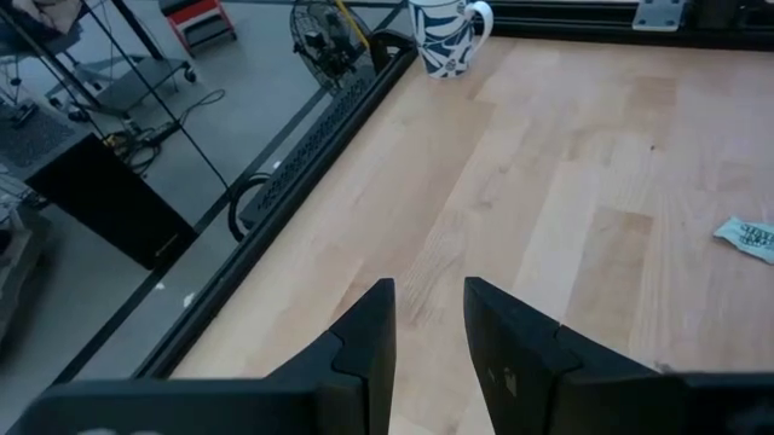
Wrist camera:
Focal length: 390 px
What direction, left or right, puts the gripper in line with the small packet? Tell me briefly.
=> Right.
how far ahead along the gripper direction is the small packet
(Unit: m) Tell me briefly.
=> Something like 0.198 metres.
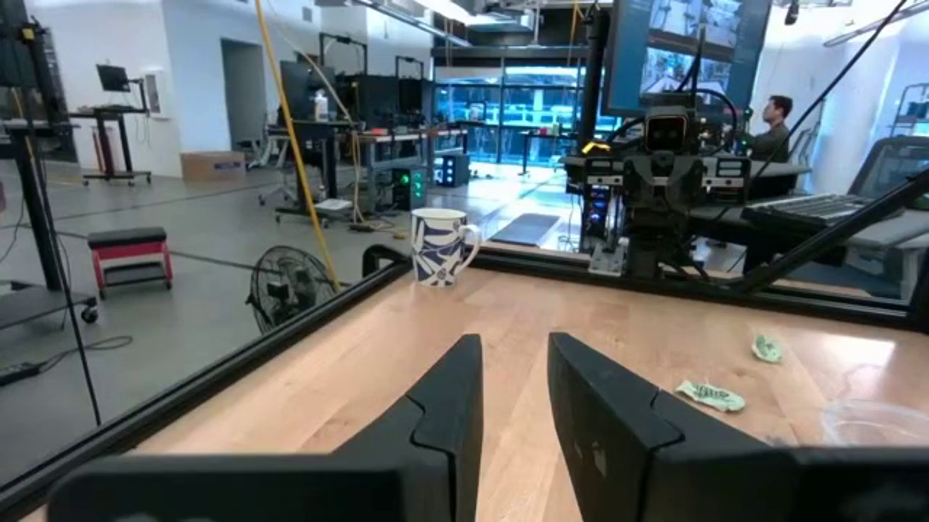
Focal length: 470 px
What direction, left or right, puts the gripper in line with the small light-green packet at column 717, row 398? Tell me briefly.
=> Right.
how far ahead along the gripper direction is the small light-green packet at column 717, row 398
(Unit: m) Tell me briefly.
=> Something like 0.271 metres.
